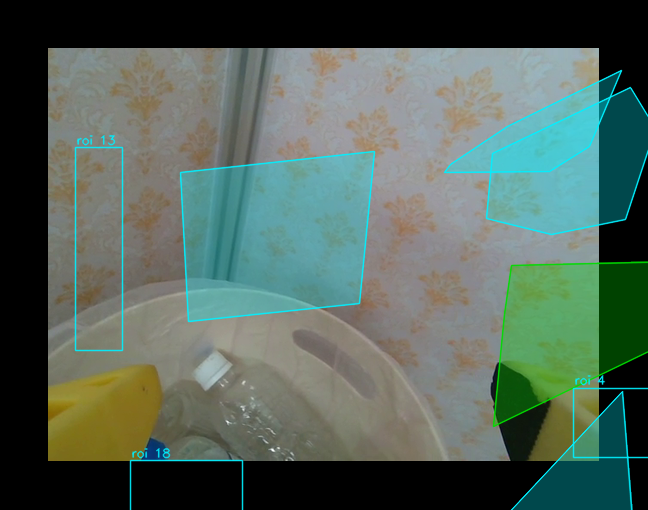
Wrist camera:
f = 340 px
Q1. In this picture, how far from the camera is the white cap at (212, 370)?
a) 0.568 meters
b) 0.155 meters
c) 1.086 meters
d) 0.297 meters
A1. d

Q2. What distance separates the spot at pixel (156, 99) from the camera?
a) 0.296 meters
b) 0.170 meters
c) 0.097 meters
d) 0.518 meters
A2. a

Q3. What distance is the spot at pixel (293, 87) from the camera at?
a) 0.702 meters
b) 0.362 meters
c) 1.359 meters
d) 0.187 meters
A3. b

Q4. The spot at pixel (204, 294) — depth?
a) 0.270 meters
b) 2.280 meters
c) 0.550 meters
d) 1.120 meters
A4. a

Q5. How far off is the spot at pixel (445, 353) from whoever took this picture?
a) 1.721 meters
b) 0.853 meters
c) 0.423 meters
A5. c

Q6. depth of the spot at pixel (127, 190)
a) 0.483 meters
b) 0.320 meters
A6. b

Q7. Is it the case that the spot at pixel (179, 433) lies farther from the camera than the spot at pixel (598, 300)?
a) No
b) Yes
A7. a

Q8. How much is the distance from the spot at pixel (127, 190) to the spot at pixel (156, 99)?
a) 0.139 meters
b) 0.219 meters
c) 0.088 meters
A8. c

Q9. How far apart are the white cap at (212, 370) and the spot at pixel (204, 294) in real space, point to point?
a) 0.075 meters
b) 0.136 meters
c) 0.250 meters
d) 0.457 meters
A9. a

